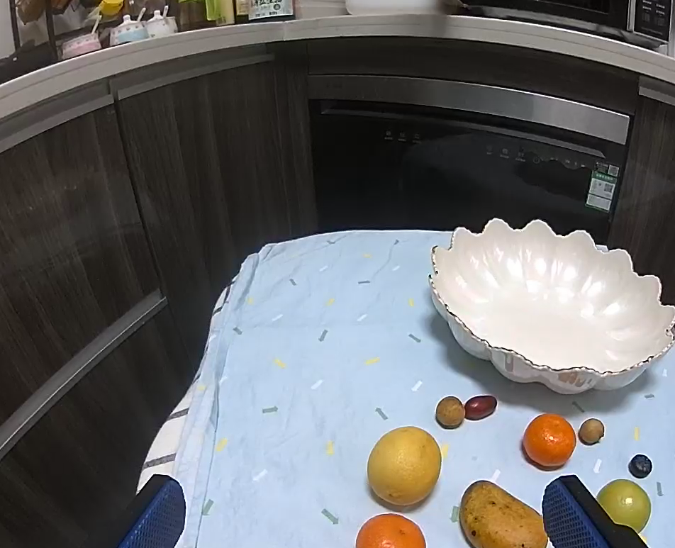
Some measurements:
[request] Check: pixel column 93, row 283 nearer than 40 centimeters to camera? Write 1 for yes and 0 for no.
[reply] 0
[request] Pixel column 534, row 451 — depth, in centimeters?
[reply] 30.3
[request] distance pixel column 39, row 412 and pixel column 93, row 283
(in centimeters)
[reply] 19.8
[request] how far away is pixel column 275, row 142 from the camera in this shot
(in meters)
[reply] 0.845
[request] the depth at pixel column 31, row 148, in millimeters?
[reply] 421
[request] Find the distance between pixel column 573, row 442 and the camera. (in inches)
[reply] 11.6
